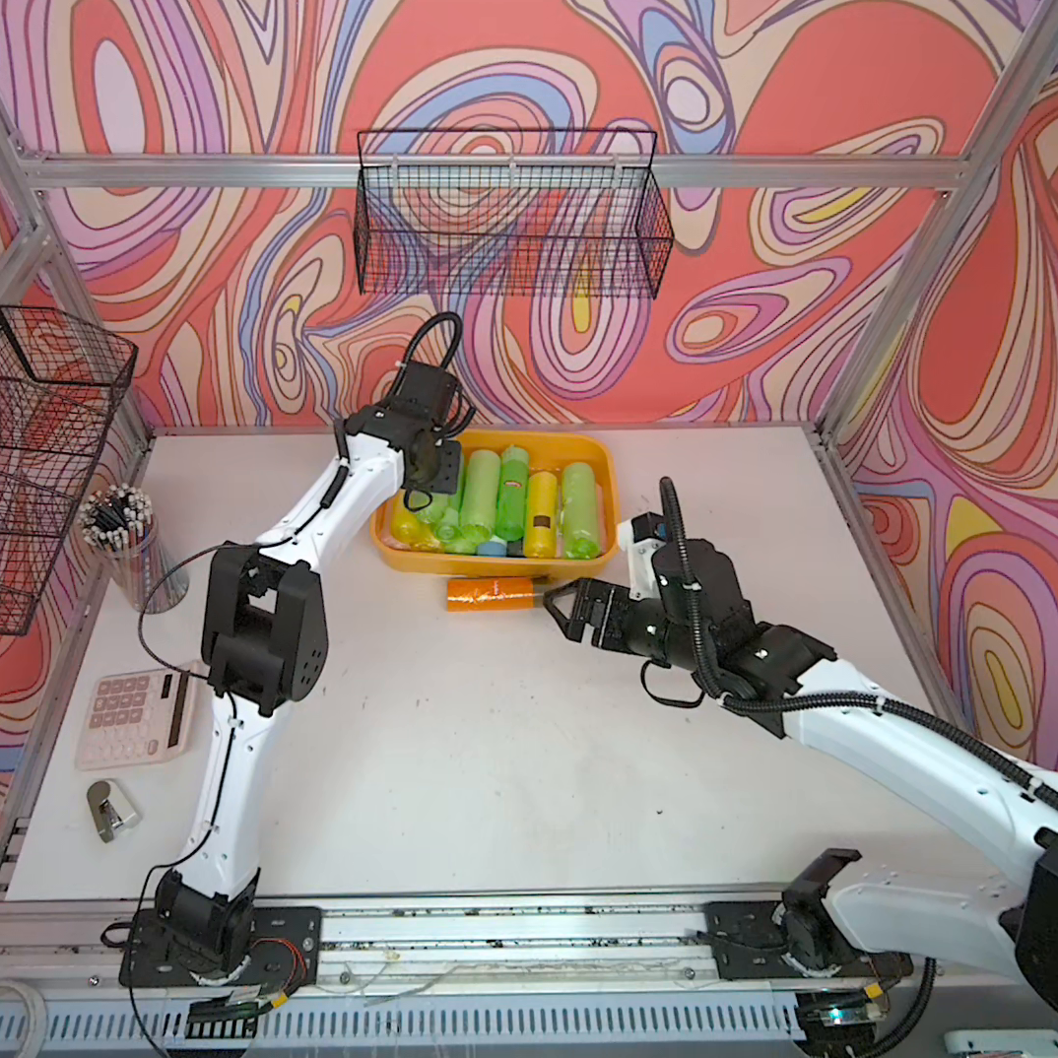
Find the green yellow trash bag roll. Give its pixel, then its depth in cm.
(541, 533), 99.0 cm
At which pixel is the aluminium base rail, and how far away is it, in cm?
(432, 952), 75.1 cm
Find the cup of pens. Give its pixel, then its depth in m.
(118, 519), 0.913 m
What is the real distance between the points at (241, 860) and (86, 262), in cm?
81.4
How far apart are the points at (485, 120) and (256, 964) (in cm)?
98.2
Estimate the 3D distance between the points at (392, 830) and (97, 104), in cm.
92.1
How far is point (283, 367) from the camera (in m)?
1.16
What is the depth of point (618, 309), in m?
1.10
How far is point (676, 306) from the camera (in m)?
1.09
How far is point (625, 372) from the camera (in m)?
1.19
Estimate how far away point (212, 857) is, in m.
0.63
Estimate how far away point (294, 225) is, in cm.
98.8
